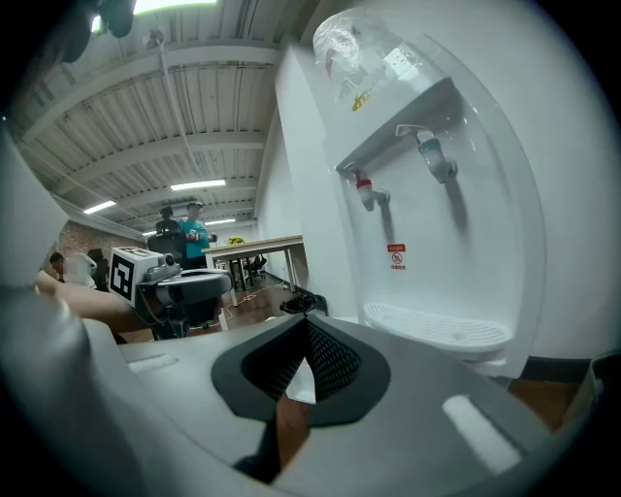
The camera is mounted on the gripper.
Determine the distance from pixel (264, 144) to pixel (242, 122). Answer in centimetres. 56.7 cm
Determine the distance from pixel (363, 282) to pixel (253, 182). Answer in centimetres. 428.4 cm
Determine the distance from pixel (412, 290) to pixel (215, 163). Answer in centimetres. 392.6 cm
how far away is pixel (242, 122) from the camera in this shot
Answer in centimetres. 199.7 cm
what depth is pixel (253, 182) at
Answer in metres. 3.753 m
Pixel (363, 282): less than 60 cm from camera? Yes
